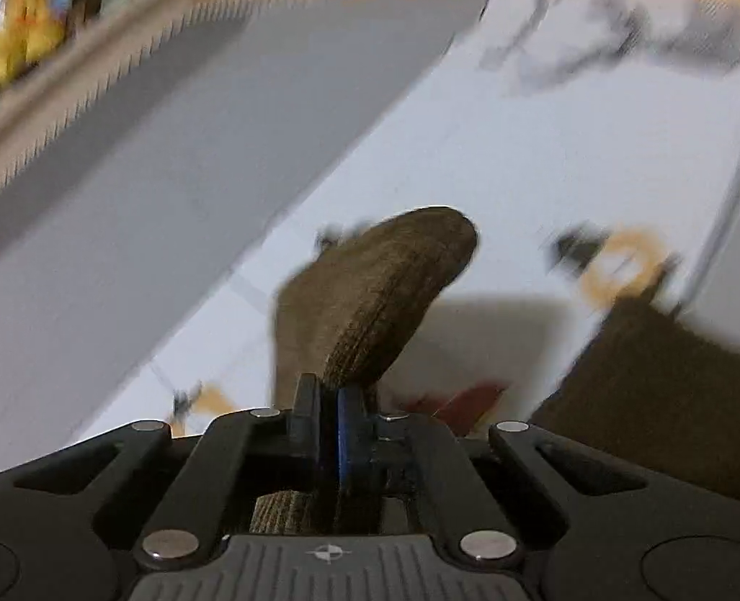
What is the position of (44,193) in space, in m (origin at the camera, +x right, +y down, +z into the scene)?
(-0.600, -0.191, 0.853)

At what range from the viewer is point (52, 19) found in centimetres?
109.5

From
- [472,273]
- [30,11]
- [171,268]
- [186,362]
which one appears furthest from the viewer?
[30,11]

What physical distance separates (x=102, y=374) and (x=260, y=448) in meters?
0.417

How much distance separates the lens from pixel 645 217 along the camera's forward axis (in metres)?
0.306

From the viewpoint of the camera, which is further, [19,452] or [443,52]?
[443,52]

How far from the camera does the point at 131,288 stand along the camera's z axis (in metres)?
0.509

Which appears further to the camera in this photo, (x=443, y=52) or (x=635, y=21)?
(x=443, y=52)

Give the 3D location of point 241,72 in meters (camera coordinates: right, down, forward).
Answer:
(-0.193, -0.347, 0.752)

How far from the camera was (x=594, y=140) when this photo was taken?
14.29 inches

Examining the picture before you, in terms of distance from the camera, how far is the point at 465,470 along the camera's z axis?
79mm

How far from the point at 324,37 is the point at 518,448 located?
0.735 m

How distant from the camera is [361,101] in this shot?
1.756 feet

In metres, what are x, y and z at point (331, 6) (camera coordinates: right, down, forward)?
(-0.056, -0.473, 0.779)

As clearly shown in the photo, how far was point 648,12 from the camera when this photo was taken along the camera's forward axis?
0.402 metres

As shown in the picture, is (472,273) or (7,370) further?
(7,370)

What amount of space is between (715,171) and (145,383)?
1.492 feet

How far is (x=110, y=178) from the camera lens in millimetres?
726

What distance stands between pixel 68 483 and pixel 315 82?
2.021 feet

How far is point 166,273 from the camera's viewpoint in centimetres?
49.7

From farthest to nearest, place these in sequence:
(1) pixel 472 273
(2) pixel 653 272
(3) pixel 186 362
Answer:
(3) pixel 186 362 > (1) pixel 472 273 > (2) pixel 653 272

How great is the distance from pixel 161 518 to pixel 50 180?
104.1 centimetres

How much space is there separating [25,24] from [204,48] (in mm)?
665
